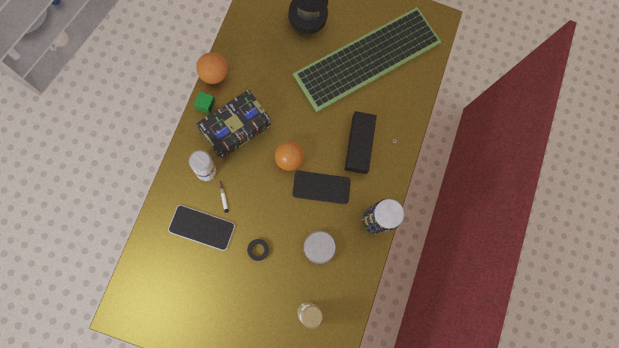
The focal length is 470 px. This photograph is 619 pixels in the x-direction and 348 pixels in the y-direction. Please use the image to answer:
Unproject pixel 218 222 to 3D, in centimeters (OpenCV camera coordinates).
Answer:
(-23.8, 12.8, 123.3)

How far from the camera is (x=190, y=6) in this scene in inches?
79.90

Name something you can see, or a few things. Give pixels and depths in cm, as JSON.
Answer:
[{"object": "phone", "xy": [321, 187], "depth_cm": 127.9}, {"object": "can", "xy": [310, 315], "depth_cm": 108.6}, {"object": "block", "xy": [360, 143], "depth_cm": 128.5}]

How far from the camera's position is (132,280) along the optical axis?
3.910ft

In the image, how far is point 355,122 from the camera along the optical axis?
1.296 meters

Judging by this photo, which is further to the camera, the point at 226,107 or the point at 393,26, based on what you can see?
the point at 393,26

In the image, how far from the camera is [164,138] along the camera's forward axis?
1.900 meters

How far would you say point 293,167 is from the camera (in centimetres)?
123.8

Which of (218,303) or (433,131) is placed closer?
(218,303)

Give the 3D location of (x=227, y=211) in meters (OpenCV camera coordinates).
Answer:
(-0.216, 0.099, 1.240)

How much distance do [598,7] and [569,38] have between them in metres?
1.156

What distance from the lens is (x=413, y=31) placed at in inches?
54.81

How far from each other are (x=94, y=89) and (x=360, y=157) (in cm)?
123.2

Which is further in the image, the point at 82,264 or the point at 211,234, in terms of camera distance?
the point at 82,264

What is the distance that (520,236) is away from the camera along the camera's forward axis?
119.5 centimetres

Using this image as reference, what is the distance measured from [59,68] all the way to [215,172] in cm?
109.0

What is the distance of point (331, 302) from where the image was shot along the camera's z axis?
122.7 centimetres

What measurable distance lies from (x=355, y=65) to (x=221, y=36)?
391 mm
